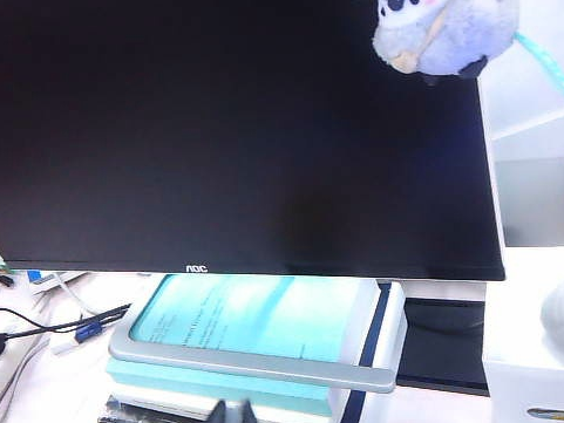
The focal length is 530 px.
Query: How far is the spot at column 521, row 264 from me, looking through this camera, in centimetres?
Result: Looking through the camera, the spot at column 521, row 264 is about 45.9 cm away.
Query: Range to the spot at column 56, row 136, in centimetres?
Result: The camera sees the spot at column 56, row 136 at a depth of 43.0 cm.
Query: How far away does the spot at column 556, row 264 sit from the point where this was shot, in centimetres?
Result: The camera sees the spot at column 556, row 264 at a depth of 44.6 cm.
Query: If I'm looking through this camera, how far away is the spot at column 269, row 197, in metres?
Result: The distance between the lens and the spot at column 269, row 197 is 0.399 m.
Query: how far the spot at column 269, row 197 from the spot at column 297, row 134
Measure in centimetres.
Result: A string stretched from the spot at column 269, row 197 to the spot at column 297, row 134 would measure 6.7 cm.
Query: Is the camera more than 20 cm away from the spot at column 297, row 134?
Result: yep
